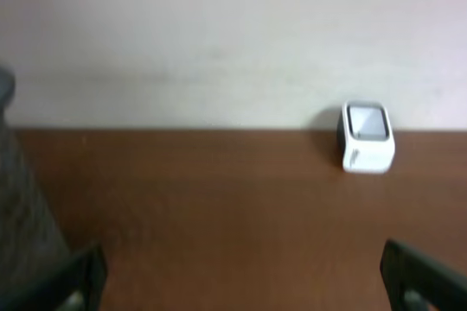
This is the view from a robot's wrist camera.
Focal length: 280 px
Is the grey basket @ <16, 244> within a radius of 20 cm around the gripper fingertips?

no

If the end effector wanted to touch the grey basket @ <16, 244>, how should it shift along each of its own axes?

left by 20.6 cm / down by 11.0 cm / forward by 11.8 cm

